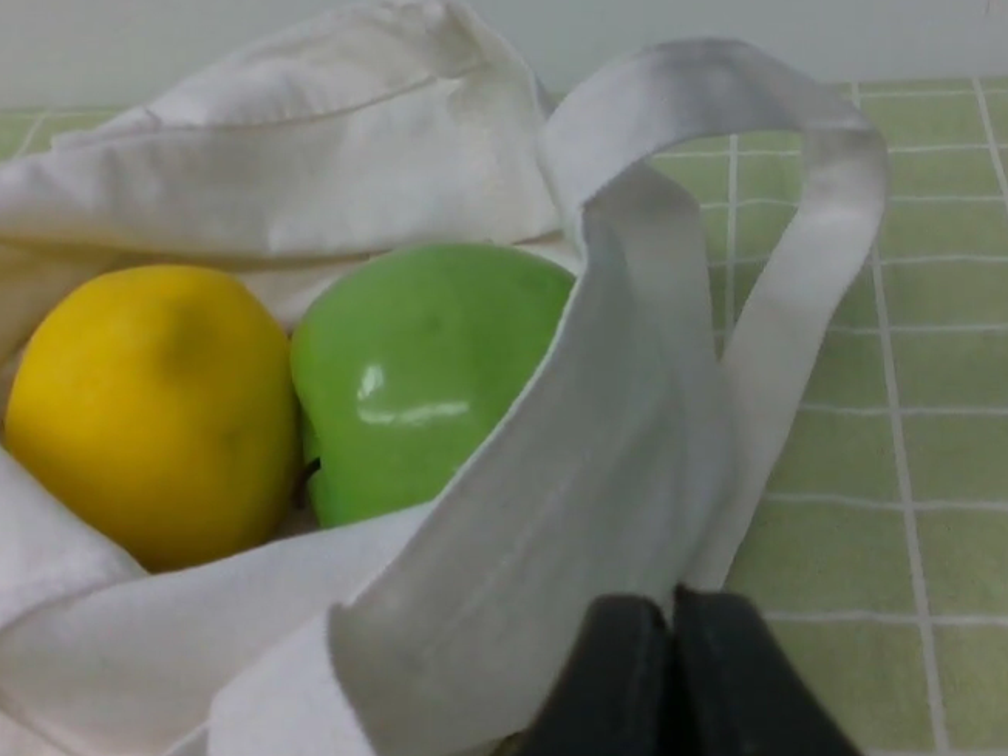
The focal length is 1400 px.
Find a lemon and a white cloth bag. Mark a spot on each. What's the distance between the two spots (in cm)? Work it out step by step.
Lemon: at (150, 422), depth: about 29.6 cm
White cloth bag: at (68, 708), depth: about 25.6 cm
Gap in the image plane: about 4.9 cm
Depth gap = 29.6 - 25.6 = 4.0 cm
Distance = sqrt(gap in the image plane^2 + depth gap^2) = sqrt(4.9^2 + 4.0^2) = 6.3 cm
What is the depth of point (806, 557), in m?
0.358
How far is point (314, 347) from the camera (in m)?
0.299
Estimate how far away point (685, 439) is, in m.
0.316
